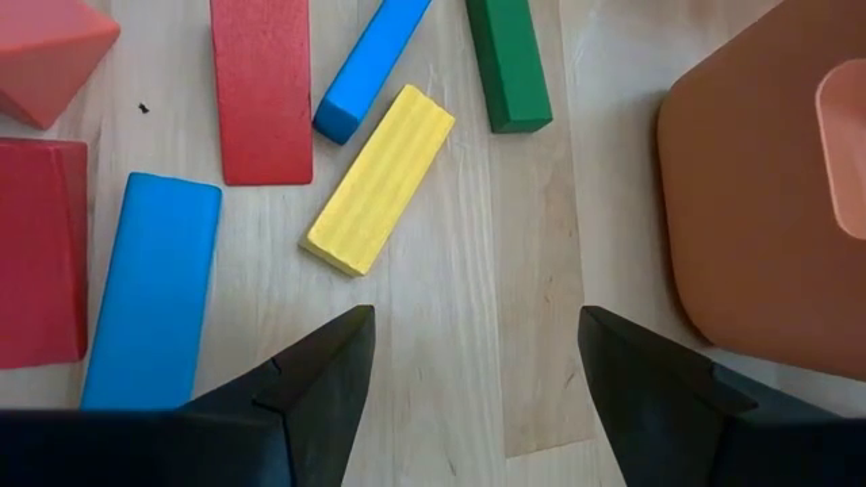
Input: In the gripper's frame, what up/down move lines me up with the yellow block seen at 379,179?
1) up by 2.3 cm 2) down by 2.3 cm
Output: 1)
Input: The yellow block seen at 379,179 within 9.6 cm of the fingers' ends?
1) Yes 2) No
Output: 1)
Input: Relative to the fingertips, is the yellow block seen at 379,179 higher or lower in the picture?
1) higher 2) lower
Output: 1)
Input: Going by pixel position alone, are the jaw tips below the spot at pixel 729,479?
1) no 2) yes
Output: 1)
